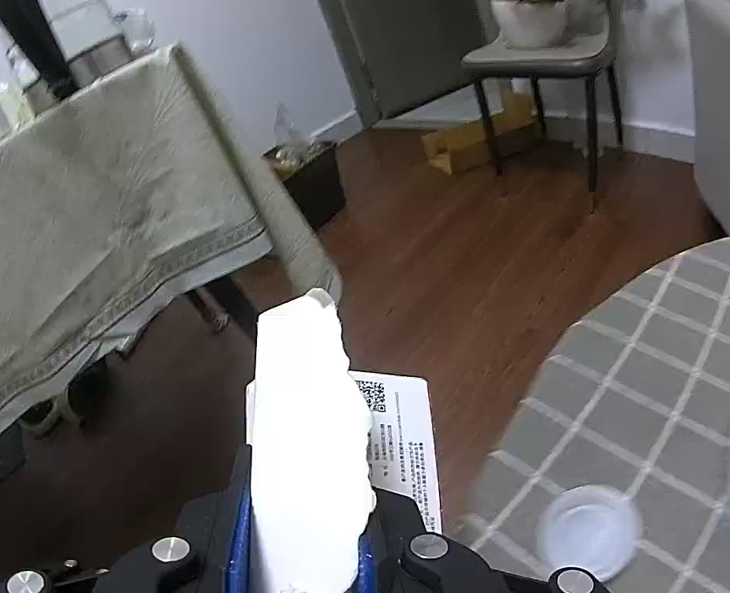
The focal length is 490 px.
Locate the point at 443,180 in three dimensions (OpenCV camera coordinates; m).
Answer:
(0.276, -0.401, 1.631)

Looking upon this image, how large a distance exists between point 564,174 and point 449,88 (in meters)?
1.298

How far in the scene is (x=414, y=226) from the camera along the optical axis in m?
1.433

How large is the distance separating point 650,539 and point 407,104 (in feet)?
8.261

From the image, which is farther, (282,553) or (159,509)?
(159,509)

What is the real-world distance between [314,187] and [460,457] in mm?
1029

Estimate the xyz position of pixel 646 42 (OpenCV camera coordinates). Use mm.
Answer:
(925, -812, 1204)

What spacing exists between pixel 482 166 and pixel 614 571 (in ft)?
5.318

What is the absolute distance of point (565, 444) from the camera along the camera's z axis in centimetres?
20.0

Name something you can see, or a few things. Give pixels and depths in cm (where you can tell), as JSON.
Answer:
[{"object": "white carton", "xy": [303, 453], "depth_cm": 9.3}, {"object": "printed sheet", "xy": [401, 429]}]

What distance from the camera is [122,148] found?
0.473 m

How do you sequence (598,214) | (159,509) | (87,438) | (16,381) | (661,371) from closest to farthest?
(661,371)
(16,381)
(159,509)
(87,438)
(598,214)

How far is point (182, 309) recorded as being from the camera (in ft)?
4.735

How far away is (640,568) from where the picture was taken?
0.144 metres

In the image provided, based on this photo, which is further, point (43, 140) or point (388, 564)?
point (43, 140)

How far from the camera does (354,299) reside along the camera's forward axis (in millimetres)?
1231

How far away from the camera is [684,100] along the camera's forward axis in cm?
122.4

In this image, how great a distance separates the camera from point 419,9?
2.215 meters
